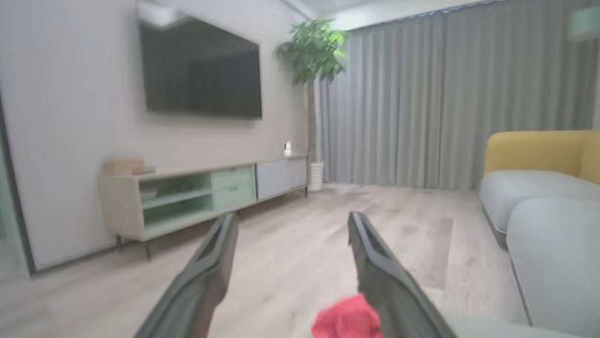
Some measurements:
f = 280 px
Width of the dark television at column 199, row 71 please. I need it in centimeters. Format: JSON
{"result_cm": 70.3}
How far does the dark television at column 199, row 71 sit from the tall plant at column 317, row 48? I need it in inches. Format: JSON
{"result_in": 57.1}
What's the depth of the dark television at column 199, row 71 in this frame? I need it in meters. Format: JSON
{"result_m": 2.097}
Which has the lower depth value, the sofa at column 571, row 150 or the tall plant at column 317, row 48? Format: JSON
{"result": "sofa"}
